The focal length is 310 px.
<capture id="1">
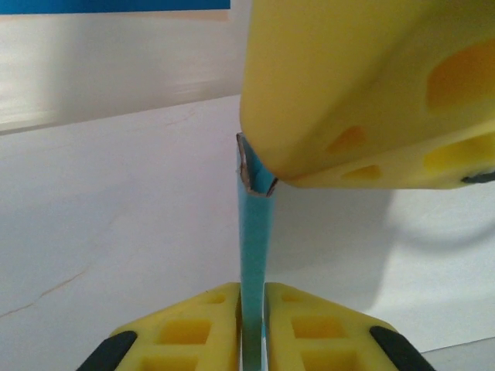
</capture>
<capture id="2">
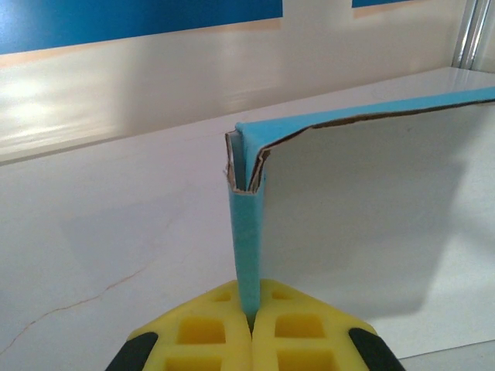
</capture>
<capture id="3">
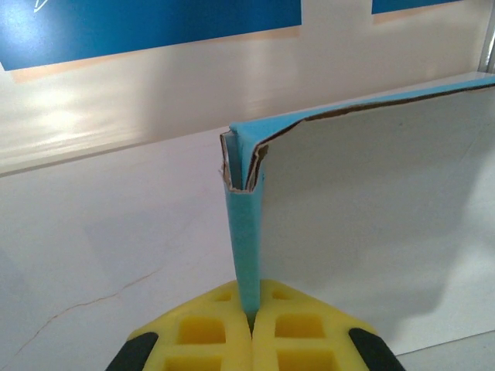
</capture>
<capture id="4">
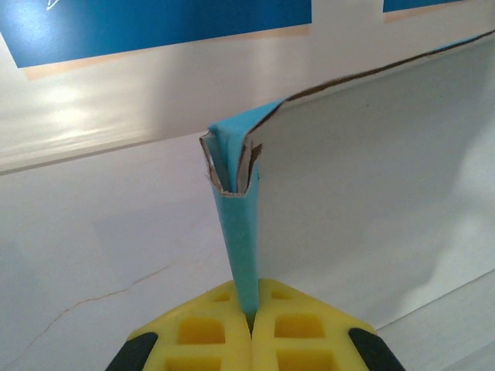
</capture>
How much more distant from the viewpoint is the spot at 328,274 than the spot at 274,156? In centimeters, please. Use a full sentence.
From the camera, the spot at 328,274 is more distant than the spot at 274,156 by 2.7cm.
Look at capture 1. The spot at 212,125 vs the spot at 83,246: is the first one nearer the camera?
no
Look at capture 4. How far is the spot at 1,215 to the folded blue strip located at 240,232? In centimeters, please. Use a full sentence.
Taking depth into account, the spot at 1,215 and the folded blue strip located at 240,232 are 36.8cm apart.
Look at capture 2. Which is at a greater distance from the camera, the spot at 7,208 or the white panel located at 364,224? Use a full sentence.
Comparing how far the spot at 7,208 and the white panel located at 364,224 are from the camera, the farther is the spot at 7,208.
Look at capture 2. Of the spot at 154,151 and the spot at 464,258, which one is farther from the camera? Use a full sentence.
Between the spot at 154,151 and the spot at 464,258, the one that lies farther from the camera is the spot at 154,151.
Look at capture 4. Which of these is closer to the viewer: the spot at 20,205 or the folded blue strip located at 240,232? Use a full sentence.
Between the spot at 20,205 and the folded blue strip located at 240,232, the one closer to the camera is the folded blue strip located at 240,232.
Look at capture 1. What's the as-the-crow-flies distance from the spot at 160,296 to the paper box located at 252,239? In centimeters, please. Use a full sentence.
The Euclidean distance from the spot at 160,296 to the paper box located at 252,239 measures 14.4cm.
